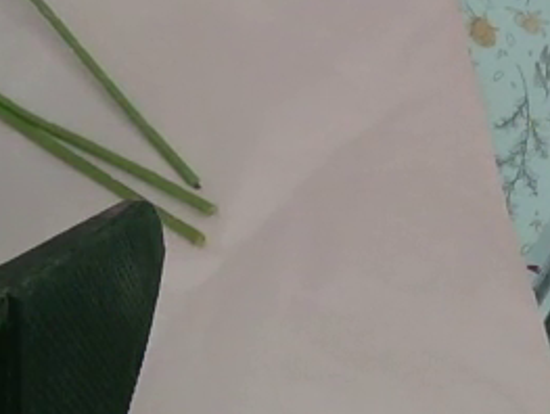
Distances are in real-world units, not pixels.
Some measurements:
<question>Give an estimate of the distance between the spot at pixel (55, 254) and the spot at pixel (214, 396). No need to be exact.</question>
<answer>It comes to 0.28 m.</answer>
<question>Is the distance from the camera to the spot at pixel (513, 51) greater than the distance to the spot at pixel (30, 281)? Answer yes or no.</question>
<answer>Yes</answer>
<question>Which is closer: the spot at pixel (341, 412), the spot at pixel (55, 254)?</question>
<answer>That's the spot at pixel (55, 254).</answer>
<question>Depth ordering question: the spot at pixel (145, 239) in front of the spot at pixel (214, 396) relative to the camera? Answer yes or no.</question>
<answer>Yes</answer>
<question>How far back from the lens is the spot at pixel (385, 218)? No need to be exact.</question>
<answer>About 0.44 m.</answer>
